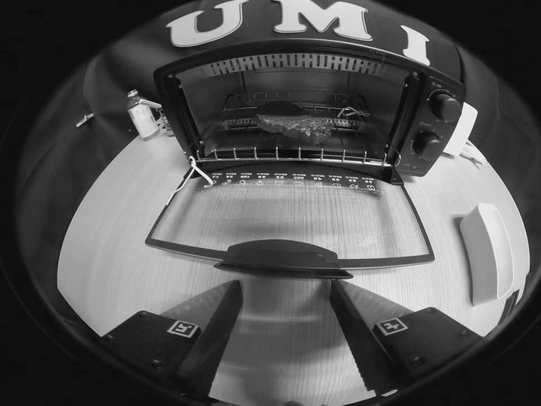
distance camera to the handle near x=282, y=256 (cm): 12.1
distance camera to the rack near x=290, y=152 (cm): 19.2
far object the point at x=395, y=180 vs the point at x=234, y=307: point at x=395, y=180
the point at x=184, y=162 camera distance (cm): 29.8
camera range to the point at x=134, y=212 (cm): 23.4
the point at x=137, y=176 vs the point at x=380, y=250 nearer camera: point at x=380, y=250
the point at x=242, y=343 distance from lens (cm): 11.0
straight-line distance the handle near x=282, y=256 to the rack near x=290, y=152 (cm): 12.8
